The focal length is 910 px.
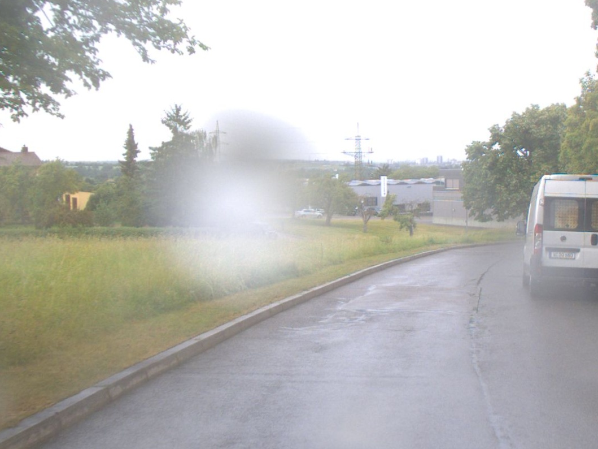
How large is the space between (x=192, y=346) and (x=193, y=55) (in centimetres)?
304

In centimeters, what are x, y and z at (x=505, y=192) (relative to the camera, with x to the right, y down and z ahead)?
(1405, -205, 6128)

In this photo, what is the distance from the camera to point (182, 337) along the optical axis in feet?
36.2

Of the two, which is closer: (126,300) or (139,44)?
(139,44)

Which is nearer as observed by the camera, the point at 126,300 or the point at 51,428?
the point at 51,428

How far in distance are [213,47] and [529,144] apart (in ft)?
189

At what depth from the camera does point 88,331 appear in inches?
423

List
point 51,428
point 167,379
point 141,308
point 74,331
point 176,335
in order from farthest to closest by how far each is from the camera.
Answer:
point 141,308, point 176,335, point 74,331, point 167,379, point 51,428

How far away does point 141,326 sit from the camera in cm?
1179

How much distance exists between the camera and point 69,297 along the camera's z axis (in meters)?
11.3

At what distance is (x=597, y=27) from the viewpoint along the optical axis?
608 inches

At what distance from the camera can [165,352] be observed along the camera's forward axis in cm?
996

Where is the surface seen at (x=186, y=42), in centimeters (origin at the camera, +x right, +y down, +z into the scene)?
(-120, -185, 982)

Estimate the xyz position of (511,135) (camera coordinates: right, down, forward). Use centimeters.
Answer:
(1488, -593, 6291)

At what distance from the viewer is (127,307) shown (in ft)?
40.5

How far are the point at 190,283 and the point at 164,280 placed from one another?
46cm

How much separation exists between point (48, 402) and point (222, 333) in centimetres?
453

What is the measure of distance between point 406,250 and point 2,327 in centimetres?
3075

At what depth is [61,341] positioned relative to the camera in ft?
32.5

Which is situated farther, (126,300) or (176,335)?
(126,300)

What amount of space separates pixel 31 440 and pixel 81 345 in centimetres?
397

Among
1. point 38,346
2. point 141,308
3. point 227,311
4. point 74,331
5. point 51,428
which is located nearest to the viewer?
point 51,428

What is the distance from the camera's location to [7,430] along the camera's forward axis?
632 centimetres
